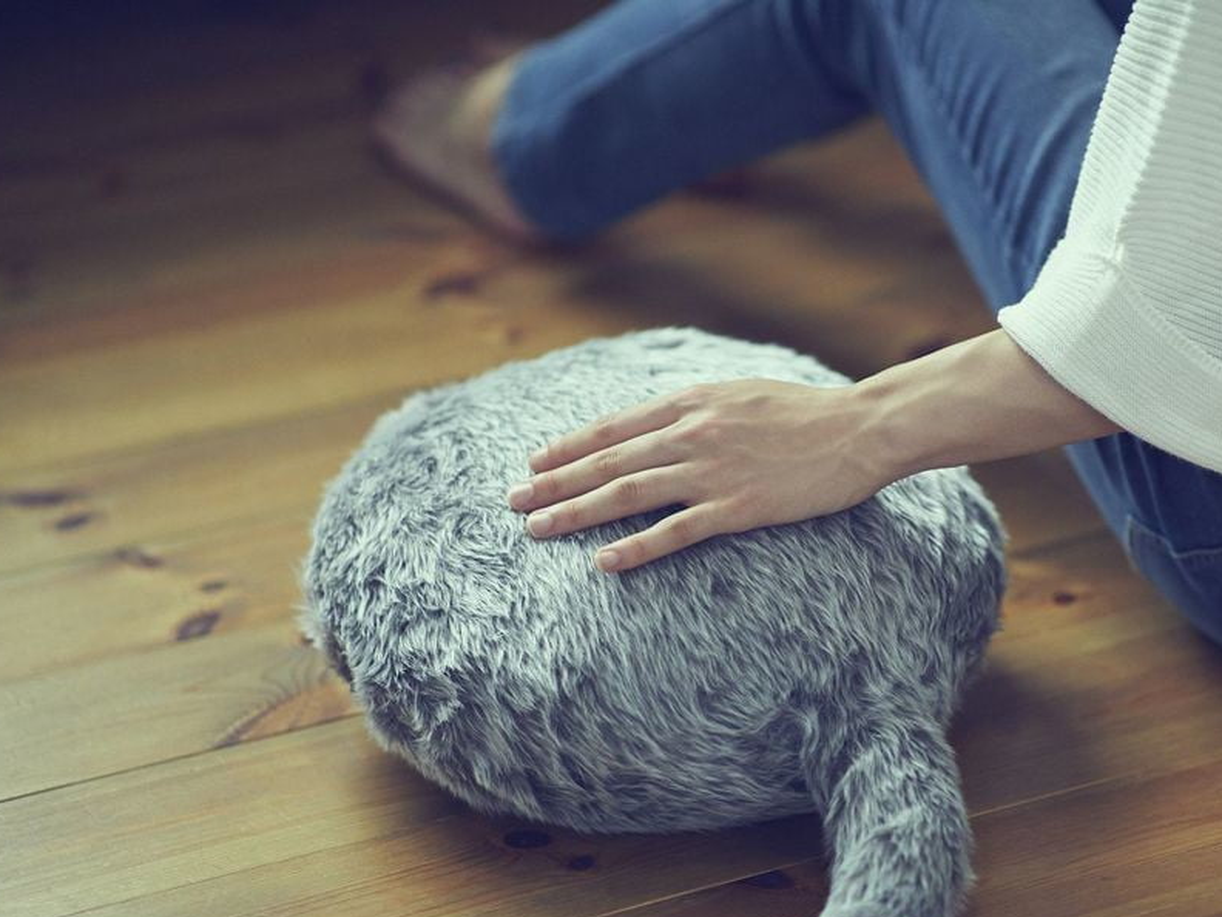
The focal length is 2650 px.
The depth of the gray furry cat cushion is 116 centimetres.
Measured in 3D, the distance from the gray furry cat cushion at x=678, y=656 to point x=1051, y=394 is 20 centimetres.
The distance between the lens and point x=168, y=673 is 137 centimetres.
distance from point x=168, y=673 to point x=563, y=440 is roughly 29 centimetres
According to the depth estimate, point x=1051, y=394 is 114 centimetres from the camera.
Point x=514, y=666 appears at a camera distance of 116 centimetres.
